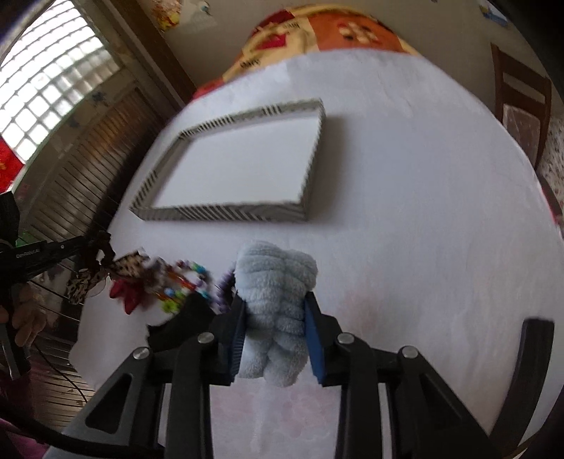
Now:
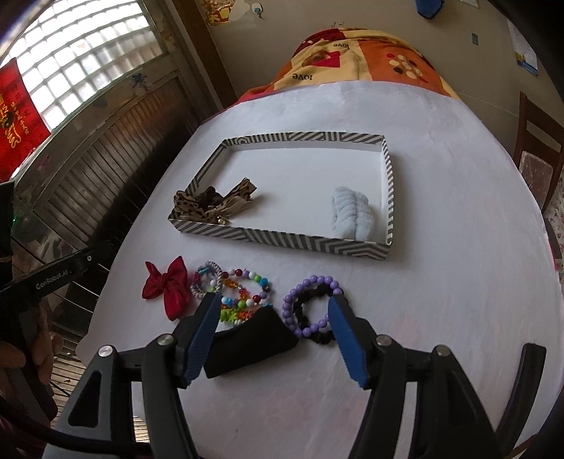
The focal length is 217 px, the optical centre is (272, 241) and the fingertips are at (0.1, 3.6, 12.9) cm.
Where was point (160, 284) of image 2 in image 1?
[122, 282]
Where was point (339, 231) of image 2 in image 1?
[260, 197]
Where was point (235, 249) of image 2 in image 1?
[183, 230]
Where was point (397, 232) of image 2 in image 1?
[334, 191]
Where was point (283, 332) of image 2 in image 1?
[199, 314]
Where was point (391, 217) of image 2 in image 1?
[308, 176]
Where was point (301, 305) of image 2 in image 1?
[231, 288]
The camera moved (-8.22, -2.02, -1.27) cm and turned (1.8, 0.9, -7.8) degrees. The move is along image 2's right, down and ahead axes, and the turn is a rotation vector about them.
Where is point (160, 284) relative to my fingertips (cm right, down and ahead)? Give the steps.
In image 1: (122, 282)
Lens distortion: too large to triangulate
Depth by eye ≈ 27.9 cm
Right of the camera ≈ -16.1 cm
Down from the camera ≈ 6.3 cm
Offset = (right, down, depth) - fingertips = (-16.1, 6.3, 27.9) - (0.1, 3.6, 12.9) = (-16.2, 2.7, 15.0) cm
Would the fingertips close on that exact spot? no
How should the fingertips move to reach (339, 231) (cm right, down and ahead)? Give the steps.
In image 1: (260, 197)
Lens distortion: small
Corrected for the turn = (260, 197) rotated by (-1.8, -0.9, 7.8) degrees = (262, 203)
Parallax in x = 262 - 339 = -77 px
Pixels from centre = 262 - 272 = -10 px
Depth = (focal length × move right - pixels from centre × move ahead) / parallax = (217 × (-8.22) - (-10) × (-1.27)) / (-77) = (-1783.74 - 12.7) / (-77) = -1796.44 / (-77) = 23.3 cm
Right of the camera ≈ 7.4 cm
Down from the camera ≈ -1.1 cm
Offset = (right, down, depth) - fingertips = (7.4, -1.1, 23.3) - (0.1, 3.6, 12.9) = (7.3, -4.7, 10.4) cm
Would the fingertips close on that exact spot? no
